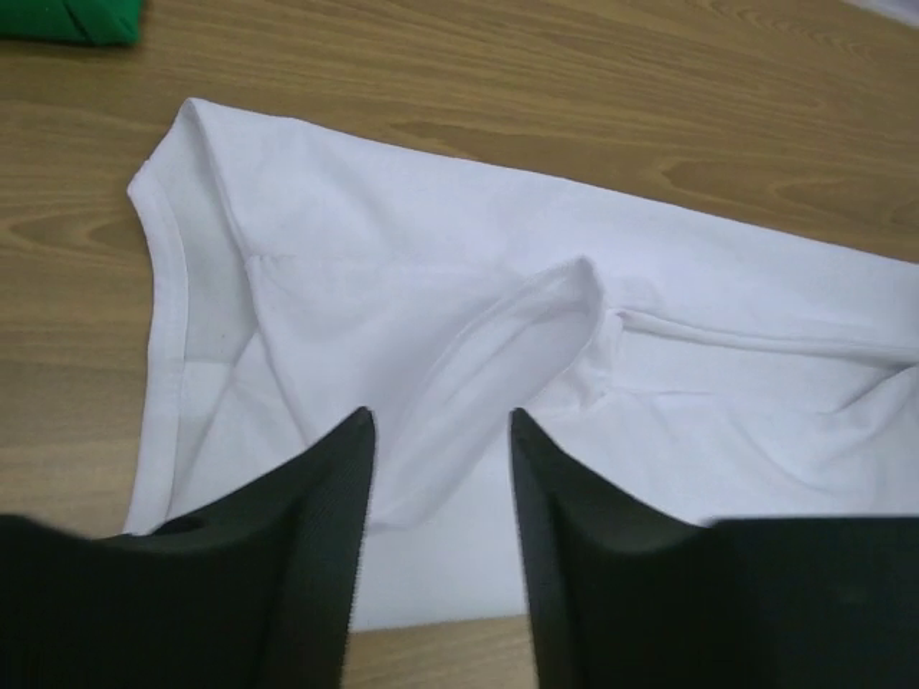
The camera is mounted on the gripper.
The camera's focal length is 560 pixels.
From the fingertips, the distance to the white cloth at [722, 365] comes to 258 mm.
